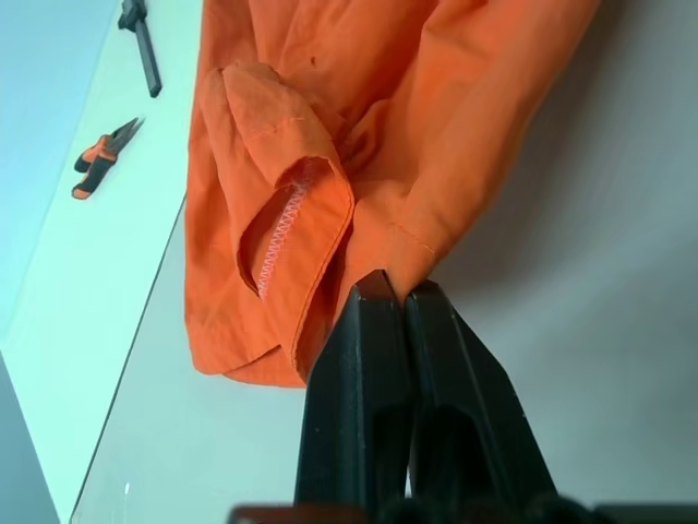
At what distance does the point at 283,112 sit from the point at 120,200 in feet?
1.264

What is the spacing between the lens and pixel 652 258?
14.1 cm

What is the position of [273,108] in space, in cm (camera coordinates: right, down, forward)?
(-3.0, -6.1, 16.8)

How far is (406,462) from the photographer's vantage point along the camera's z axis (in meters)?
0.067

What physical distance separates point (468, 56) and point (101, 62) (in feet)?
2.147

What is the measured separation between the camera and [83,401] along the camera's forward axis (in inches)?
17.10

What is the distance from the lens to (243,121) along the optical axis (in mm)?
174

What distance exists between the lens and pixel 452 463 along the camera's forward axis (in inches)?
2.52

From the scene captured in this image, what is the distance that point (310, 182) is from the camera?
0.521 feet

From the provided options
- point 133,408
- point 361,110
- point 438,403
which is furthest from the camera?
point 133,408

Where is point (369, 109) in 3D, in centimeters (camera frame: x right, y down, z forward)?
(0.9, -7.5, 20.8)

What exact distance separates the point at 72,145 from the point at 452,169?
2.323 ft

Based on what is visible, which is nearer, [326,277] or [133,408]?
[326,277]

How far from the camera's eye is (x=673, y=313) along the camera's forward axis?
135mm

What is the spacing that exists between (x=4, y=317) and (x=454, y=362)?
772 mm

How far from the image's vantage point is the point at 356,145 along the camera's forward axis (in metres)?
0.201

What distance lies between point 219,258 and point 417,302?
0.193 meters

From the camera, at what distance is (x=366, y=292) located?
0.261 feet

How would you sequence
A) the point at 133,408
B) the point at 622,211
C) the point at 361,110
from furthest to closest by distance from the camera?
the point at 133,408 → the point at 361,110 → the point at 622,211

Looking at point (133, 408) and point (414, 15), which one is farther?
point (133, 408)

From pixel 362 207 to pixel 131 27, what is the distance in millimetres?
557

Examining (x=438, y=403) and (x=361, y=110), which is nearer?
(x=438, y=403)

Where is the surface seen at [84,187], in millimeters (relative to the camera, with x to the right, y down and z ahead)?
(-320, -91, 509)
